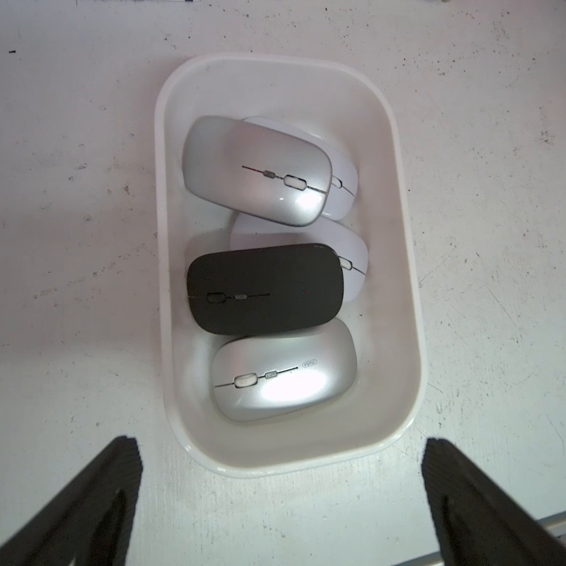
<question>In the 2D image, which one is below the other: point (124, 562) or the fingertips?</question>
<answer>In the 2D image, point (124, 562) is below the fingertips.</answer>
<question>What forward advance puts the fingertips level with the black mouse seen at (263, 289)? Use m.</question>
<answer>0.129 m along the approach axis.</answer>
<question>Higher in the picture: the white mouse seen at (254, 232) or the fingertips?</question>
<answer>The white mouse seen at (254, 232) is higher in the picture.</answer>
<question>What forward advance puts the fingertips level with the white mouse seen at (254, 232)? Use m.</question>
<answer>0.166 m along the approach axis.</answer>
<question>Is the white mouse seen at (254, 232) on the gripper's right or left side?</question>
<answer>Left!</answer>
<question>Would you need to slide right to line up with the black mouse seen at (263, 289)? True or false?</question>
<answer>false</answer>
